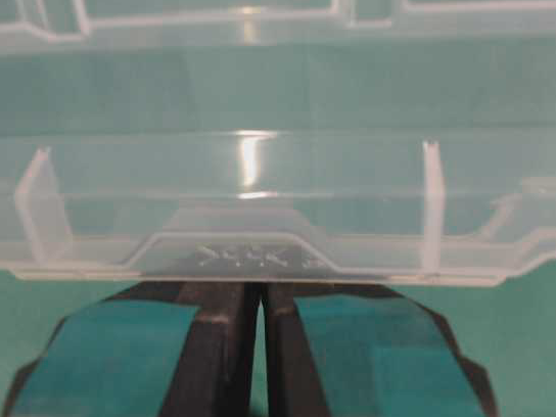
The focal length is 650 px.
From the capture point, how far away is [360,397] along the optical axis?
70mm

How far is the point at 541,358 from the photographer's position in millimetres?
332

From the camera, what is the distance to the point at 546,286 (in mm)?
315

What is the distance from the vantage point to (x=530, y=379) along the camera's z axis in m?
0.338

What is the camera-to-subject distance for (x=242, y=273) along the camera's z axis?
4.06 inches

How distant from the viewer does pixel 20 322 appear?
12.33 inches

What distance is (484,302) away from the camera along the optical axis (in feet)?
1.043

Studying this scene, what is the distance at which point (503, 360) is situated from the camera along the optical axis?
0.333 m
